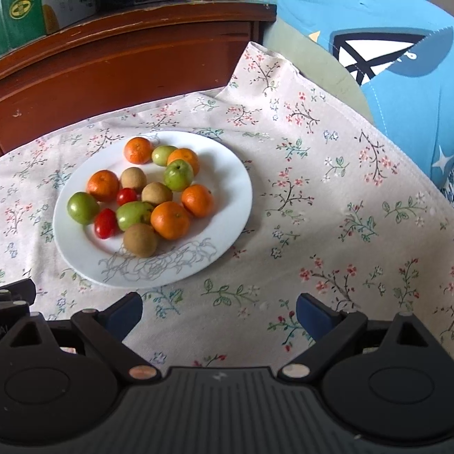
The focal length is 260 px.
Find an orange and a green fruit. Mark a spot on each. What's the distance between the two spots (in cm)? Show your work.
Orange: at (169, 218), depth: about 20.6 cm
Green fruit: at (83, 209), depth: about 21.5 cm
Difference in the image plane: about 8.5 cm
Depth difference = 21.5 - 20.6 = 0.9 cm
Total distance = sqrt(difference in the image plane^2 + depth difference^2) = sqrt(8.5^2 + 0.9^2) = 8.5 cm
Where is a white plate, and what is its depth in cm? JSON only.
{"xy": [101, 261], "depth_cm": 20.5}
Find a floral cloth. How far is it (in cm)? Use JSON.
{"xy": [347, 224], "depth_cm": 23.4}
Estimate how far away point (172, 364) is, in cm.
16.8
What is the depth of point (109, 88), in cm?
30.9
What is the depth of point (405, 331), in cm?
7.0
